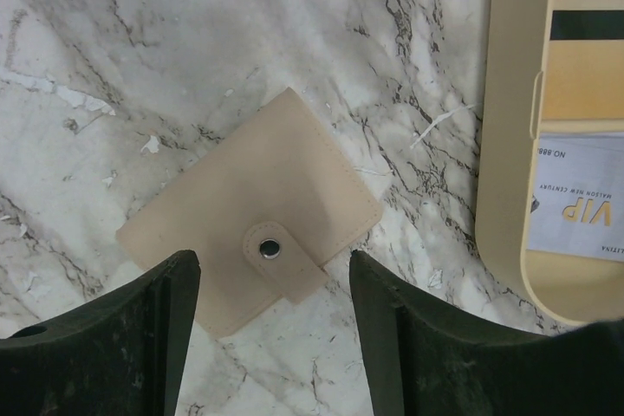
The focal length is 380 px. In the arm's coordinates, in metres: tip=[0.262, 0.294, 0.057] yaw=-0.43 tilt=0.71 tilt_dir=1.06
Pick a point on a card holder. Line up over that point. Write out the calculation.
Card holder: at (274, 188)
Going straight down, the gripper lands at: (270, 243)
Offset right in the image ≈ 0.002 m
Offset up in the image ≈ 0.024 m
Image right, in the arm's axes = (cos(yaw), sin(yaw)) = (cos(-0.43), sin(-0.43)) = (0.909, -0.417)
Image up, in the arm's axes = (-sin(yaw), cos(yaw)) = (0.417, 0.909)
Move = offset right × image right + offset up × image up = 0.002 × (0.909, -0.417) + 0.024 × (0.417, 0.909) = (0.012, 0.021) m
Target = tip + move = (0.262, 0.294) + (0.012, 0.021) = (0.274, 0.315) m
Length of the move = √(0.012² + 0.021²) = 0.024 m
Lined up before moving (within 0.02 m)? 0.024 ≥ 0.02, so no
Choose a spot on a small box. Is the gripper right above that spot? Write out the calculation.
Small box: at (568, 82)
Going straight down, the gripper lands at: (270, 243)
Offset right in the image ≈ 0.141 m
Offset up in the image ≈ 0.072 m
Image right, in the arm's axes = (cos(yaw), sin(yaw)) = (cos(-0.43), sin(-0.43)) = (0.909, -0.417)
Image up, in the arm's axes = (-sin(yaw), cos(yaw)) = (0.417, 0.909)
Move = offset right × image right + offset up × image up = 0.141 × (0.909, -0.417) + 0.072 × (0.417, 0.909) = (0.158, 0.007) m
Target = tip + move = (0.262, 0.294) + (0.158, 0.007) = (0.420, 0.301) m
Length of the move = √(0.158² + 0.007²) = 0.158 m
Lined up (within 0.02 m)? 0.158 ≥ 0.02, so no
